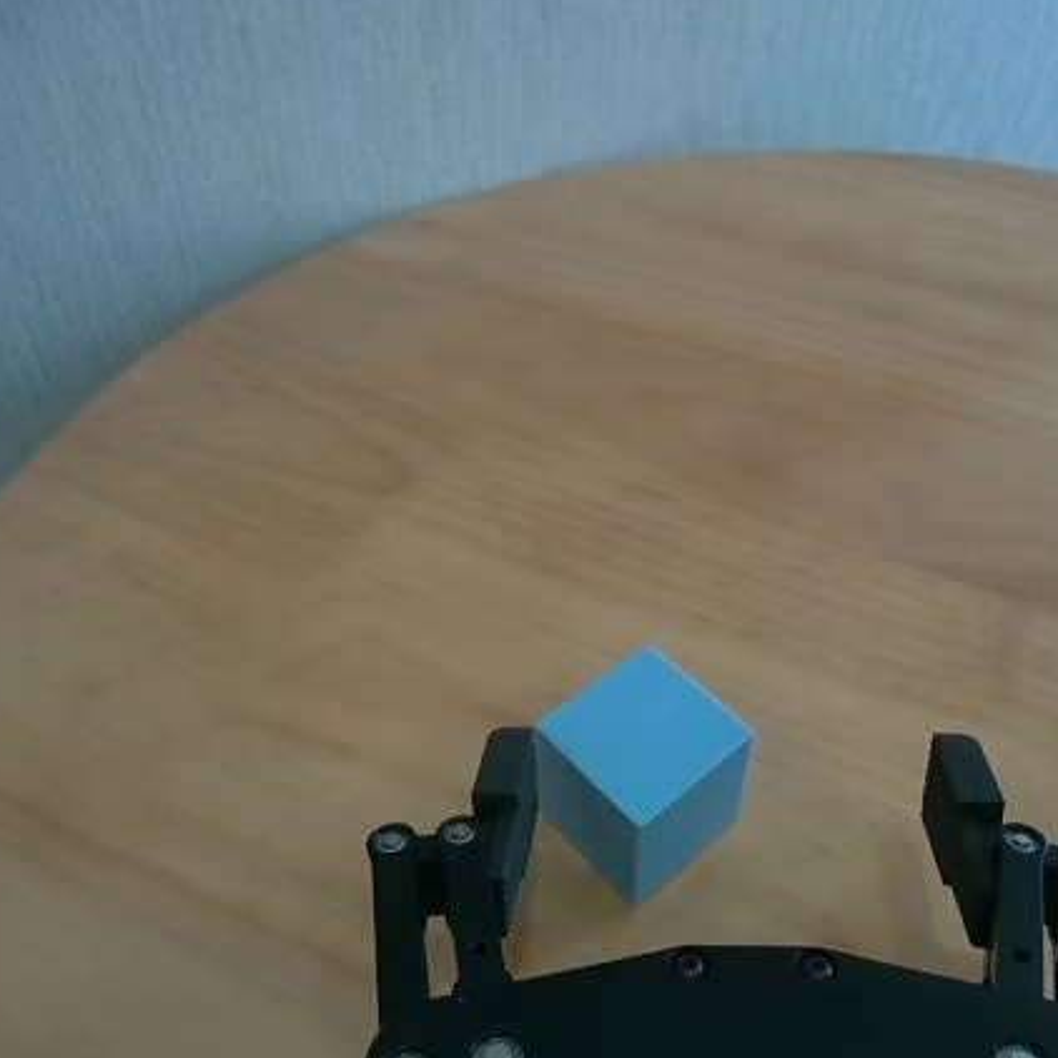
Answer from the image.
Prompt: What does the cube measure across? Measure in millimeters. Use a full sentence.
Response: The cube is roughly 42 mm across.

